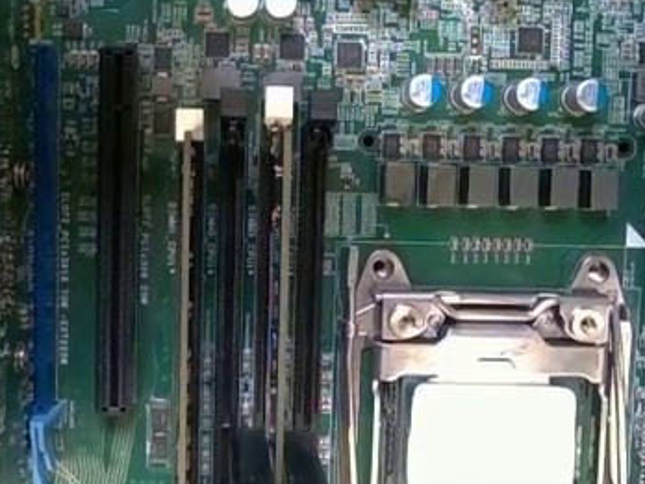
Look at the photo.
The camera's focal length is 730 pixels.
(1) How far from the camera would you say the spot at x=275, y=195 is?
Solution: 18.3 cm.
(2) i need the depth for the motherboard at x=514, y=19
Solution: It's roughly 19.3 cm from the lens.
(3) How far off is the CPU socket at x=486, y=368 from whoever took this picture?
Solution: 19.3 cm, roughly.
